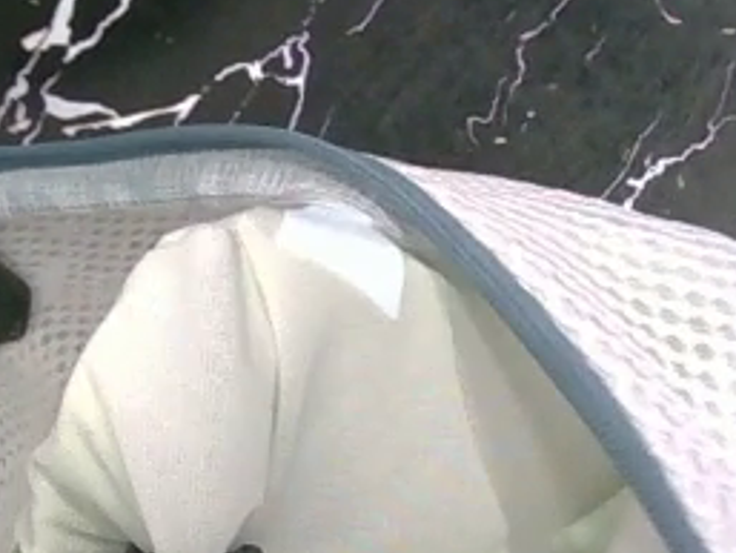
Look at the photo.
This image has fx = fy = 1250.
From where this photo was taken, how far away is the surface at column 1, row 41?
I'd estimate 13.0 in.
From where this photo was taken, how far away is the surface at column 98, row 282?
I'd estimate 10.0 in.
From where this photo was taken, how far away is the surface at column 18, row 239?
I'd estimate 9.7 in.
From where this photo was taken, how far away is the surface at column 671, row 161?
I'd estimate 11.3 in.
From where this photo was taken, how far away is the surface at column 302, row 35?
I'd estimate 12.3 in.
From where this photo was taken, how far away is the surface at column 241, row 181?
I'd estimate 8.4 in.
